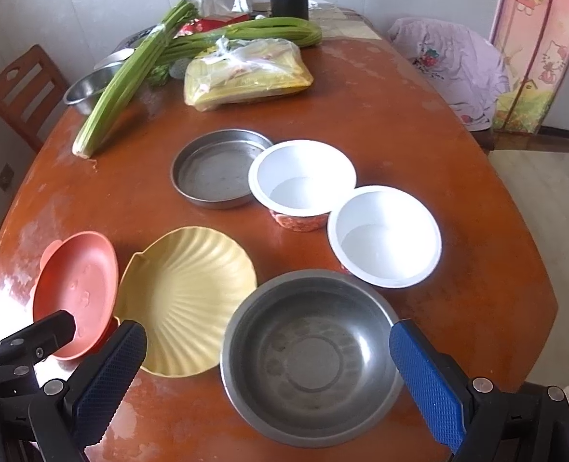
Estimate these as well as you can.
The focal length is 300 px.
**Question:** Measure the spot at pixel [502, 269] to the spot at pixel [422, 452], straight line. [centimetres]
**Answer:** 22.7

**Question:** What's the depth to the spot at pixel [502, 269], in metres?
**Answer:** 0.289

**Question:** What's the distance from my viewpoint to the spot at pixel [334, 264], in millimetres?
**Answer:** 304

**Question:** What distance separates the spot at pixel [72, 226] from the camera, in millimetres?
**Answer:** 346

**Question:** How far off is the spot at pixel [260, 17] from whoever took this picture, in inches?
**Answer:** 27.9

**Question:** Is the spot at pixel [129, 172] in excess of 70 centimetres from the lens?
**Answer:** no

